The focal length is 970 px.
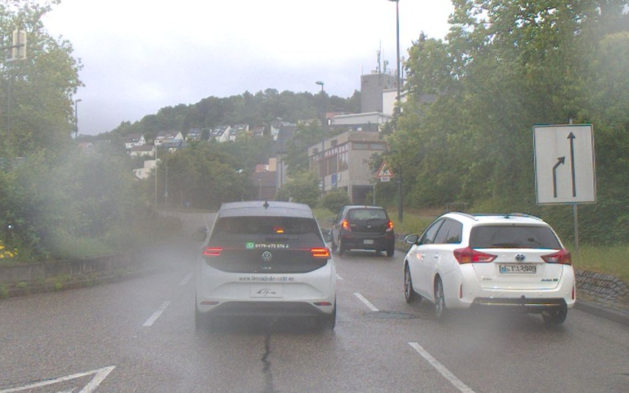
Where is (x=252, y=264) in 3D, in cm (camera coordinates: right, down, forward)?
(-72, 75, 1123)

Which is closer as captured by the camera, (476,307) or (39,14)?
(476,307)

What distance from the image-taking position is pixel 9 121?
71576mm

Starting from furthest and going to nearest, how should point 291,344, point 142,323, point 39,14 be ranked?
point 39,14
point 142,323
point 291,344

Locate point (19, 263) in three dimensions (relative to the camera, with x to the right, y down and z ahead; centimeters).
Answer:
(-502, 108, 1630)

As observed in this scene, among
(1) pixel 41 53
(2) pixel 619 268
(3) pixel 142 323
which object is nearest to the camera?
(3) pixel 142 323

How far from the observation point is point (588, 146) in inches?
804

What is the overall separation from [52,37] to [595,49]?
190 feet

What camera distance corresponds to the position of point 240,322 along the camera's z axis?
442 inches

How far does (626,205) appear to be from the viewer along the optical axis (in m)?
21.7

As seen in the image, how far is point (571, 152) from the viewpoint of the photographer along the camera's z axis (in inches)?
802

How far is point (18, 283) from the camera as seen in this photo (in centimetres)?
1592

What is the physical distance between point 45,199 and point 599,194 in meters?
11.2

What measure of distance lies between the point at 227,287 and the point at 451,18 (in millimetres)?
28790

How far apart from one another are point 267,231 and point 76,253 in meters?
7.68

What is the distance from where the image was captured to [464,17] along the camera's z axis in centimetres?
3730

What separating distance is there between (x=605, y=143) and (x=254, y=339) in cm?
1309

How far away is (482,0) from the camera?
39.2m

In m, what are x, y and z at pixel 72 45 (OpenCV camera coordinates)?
(-18.30, -10.88, 72.54)

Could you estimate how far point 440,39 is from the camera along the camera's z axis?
3693cm

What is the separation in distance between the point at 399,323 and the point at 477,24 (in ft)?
90.2

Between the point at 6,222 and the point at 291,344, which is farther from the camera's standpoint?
the point at 6,222

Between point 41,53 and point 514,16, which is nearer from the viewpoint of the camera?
point 514,16
